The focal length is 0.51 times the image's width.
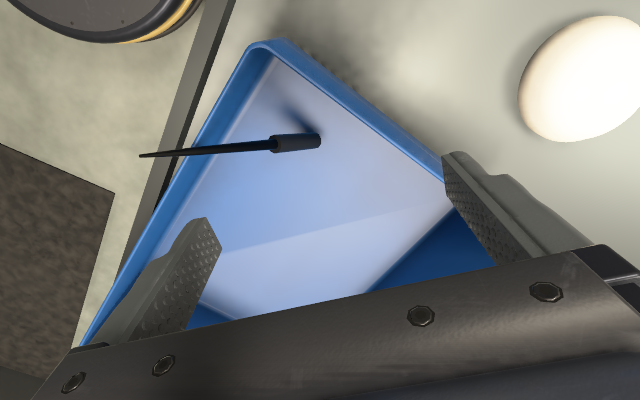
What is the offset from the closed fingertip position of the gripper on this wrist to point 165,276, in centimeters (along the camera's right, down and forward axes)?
(-5.8, 2.5, -3.5)

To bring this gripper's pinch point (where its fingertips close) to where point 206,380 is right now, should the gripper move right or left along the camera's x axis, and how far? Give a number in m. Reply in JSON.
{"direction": "left", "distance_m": 0.022}

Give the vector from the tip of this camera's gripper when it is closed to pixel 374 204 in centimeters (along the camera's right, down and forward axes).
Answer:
(6.0, 0.3, 21.9)

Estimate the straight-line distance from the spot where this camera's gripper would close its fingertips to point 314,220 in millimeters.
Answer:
231

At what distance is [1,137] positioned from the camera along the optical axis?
1.258 meters

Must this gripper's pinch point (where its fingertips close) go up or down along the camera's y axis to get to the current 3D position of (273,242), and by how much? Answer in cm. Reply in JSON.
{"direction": "down", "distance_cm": 4.9}

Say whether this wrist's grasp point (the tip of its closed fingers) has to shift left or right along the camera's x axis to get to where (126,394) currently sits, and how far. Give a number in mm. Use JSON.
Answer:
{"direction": "left", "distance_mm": 37}

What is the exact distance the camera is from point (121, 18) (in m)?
0.842

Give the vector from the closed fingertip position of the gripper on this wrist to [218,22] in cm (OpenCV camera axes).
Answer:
(-8.5, -14.9, 11.9)

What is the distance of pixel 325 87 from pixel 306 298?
30.8cm

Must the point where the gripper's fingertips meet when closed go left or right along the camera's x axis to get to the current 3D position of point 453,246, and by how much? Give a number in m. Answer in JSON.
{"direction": "right", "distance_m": 0.136}

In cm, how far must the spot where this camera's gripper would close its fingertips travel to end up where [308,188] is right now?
21.2

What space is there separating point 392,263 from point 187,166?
271mm

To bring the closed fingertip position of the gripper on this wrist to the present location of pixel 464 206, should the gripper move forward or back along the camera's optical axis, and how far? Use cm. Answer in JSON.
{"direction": "back", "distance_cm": 3.2}

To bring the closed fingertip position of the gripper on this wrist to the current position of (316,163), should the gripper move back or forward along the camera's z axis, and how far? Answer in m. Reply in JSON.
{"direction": "forward", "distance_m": 0.198}

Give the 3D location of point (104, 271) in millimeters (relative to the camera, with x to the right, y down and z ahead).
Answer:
(-999, 332, 1548)

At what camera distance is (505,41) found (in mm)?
300

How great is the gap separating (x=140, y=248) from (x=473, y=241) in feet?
0.995

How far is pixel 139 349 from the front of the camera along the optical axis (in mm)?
72

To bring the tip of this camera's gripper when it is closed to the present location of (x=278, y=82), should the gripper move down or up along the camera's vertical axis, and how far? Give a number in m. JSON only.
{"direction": "up", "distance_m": 0.114}
